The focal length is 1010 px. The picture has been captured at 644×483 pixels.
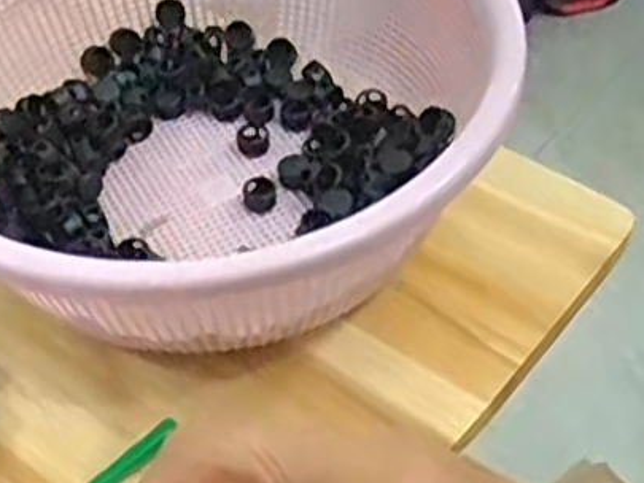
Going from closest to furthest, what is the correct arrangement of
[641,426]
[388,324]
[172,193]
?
[388,324]
[172,193]
[641,426]

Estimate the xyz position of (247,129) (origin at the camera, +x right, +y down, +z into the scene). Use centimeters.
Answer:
(-3.9, -5.9, 53.7)

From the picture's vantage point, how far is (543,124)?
5.721ft

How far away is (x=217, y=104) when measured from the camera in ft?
1.805

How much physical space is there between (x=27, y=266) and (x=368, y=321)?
0.165 meters

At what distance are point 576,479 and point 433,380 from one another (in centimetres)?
89.4

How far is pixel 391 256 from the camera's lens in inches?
16.53

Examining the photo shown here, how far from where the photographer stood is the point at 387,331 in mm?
458

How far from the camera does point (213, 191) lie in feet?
1.690

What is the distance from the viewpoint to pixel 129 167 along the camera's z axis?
529mm

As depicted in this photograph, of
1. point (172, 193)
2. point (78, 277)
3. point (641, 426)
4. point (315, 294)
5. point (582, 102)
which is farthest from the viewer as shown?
point (582, 102)

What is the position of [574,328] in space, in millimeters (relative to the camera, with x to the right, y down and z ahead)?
(341, 117, 1359)

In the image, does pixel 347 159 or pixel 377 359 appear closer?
pixel 377 359

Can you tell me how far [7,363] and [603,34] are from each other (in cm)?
141.5

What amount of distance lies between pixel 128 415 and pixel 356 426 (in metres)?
0.098

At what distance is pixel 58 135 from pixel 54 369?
0.132 m

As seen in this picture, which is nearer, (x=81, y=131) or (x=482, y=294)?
(x=482, y=294)

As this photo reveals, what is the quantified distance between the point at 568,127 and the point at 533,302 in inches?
52.22

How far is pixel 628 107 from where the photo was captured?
65.98 inches

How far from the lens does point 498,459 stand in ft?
4.372

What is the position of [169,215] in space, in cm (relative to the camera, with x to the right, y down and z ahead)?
(-7.6, -1.3, 50.6)

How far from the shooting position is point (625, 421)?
53.08 inches

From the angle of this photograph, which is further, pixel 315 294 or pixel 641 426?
pixel 641 426
